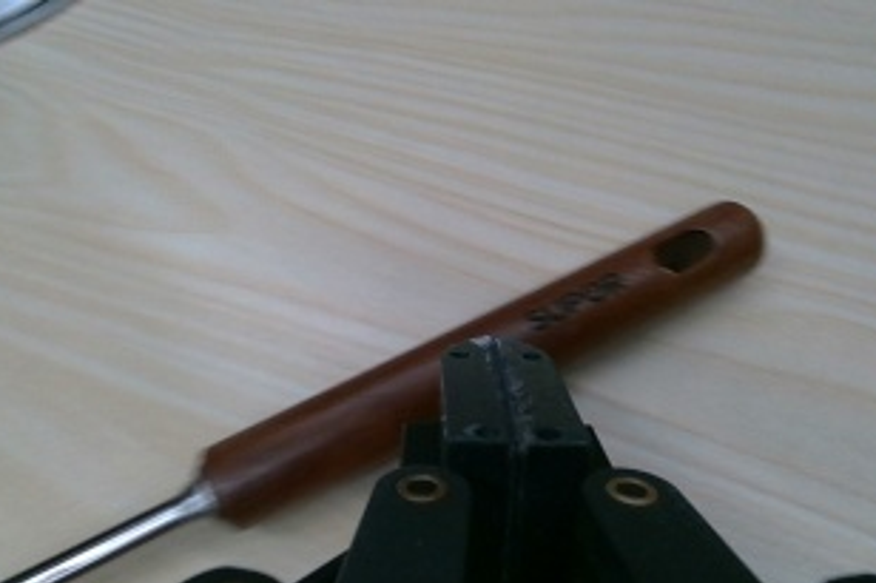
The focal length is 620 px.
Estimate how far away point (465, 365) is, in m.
0.092
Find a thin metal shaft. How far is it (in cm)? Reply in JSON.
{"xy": [189, 504], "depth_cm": 12.3}
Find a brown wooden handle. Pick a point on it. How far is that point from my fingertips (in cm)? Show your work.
Where the fingertips would meet: pixel (477, 377), depth ~ 11.2 cm
Brown wooden handle: pixel (331, 436), depth ~ 12.0 cm
Forward = object depth - fingertip depth = 12.0 - 11.2 = 0.8 cm
Right of the fingertips ~ -2.8 cm
Down from the fingertips ~ 1.2 cm
Total distance = sqrt(forward**2 + right**2 + down**2) = sqrt(0.8**2 + (-2.8)**2 + 1.2**2) = 3.1 cm
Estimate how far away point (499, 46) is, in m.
0.190
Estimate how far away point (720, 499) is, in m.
0.118
